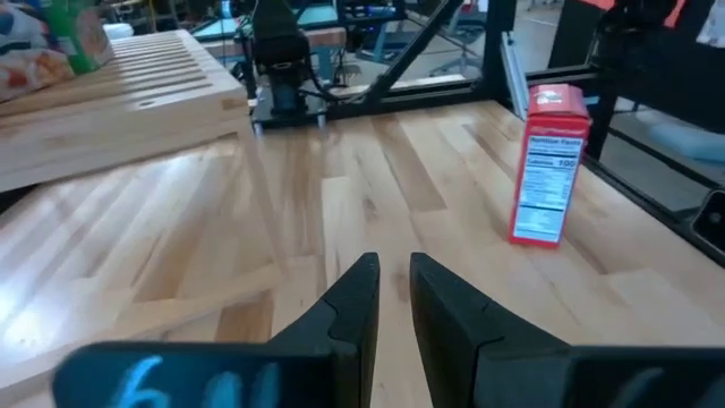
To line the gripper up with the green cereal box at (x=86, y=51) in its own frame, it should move 247 millimetres left and 75 millimetres up.
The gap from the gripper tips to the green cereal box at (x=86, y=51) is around 350 millimetres.
